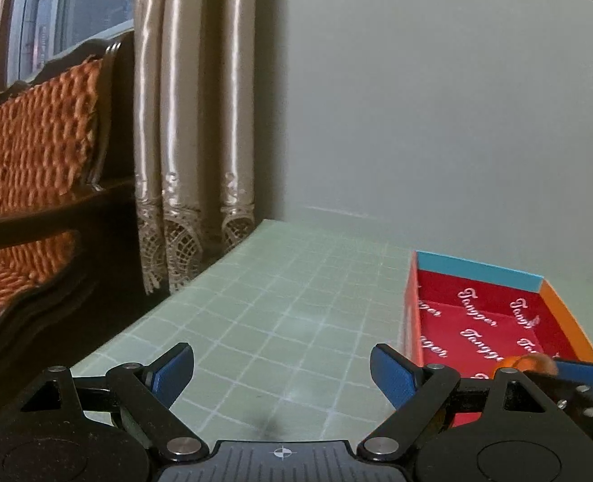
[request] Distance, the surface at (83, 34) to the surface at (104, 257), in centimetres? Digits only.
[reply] 97.7
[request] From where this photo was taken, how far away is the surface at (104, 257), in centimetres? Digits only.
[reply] 57.7
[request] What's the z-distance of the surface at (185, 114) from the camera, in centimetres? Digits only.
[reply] 48.5
